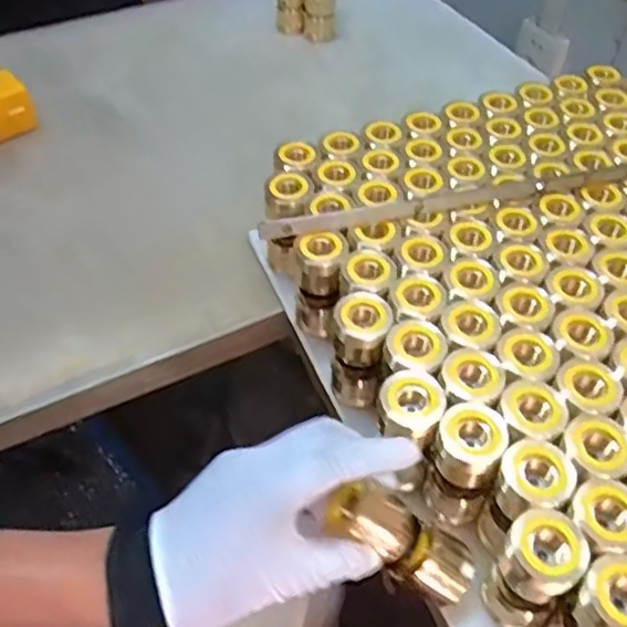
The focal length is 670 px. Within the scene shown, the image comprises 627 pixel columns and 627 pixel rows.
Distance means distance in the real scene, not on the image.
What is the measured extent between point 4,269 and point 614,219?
53.6 centimetres

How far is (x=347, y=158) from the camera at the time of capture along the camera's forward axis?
1.871 ft

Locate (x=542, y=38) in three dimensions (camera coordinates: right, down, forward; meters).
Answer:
(0.345, -0.416, 0.992)

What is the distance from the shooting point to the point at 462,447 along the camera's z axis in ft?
1.35

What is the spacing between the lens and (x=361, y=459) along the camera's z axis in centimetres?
36.1

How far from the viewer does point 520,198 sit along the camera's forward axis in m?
0.54

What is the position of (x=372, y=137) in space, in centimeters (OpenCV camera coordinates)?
(5.2, -15.6, 59.0)

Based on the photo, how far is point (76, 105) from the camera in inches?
29.64

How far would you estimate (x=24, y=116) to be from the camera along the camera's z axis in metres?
0.72

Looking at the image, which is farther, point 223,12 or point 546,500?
point 223,12

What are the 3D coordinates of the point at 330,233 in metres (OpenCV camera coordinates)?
(0.013, -0.061, 0.509)

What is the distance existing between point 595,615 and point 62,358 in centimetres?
42.0

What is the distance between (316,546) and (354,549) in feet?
0.07

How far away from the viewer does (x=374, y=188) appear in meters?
0.54

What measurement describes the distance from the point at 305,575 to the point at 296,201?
0.943 ft

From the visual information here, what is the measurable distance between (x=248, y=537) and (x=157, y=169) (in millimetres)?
439

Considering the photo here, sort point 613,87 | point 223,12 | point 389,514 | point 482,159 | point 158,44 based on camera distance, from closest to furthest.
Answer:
point 389,514 → point 482,159 → point 613,87 → point 158,44 → point 223,12

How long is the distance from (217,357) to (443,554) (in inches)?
10.65

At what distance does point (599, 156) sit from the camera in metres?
0.57

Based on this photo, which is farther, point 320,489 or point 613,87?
point 613,87

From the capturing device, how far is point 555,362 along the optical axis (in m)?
0.43

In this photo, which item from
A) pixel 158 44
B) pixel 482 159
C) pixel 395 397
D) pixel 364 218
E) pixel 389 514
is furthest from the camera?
pixel 158 44

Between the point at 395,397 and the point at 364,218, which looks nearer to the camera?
the point at 395,397
